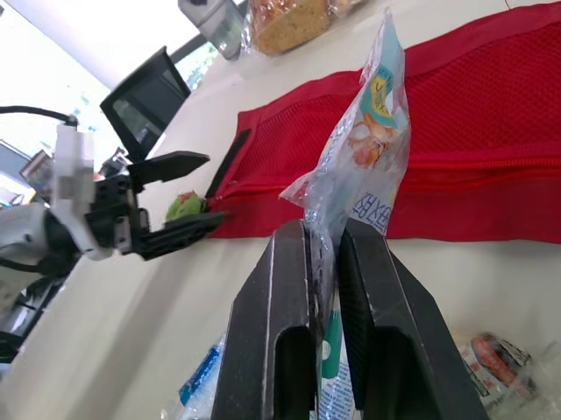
**Report the depth value at the spot at x=284, y=100. Report lengths in cm.**
approx. 39.4 centimetres

**In this image, which is closer: the spot at x=325, y=202 or the spot at x=387, y=201?**
the spot at x=325, y=202

**Is the spot at x=315, y=180 more in the foreground than the spot at x=472, y=369?**
yep

**For this image, determine the depth of the spot at x=446, y=170. Report lengths in cm.**
approx. 20.3 centimetres

**How far into the scene is the spot at x=53, y=210, counting from the camera? Report lengths in cm.**
approx. 25.5 centimetres

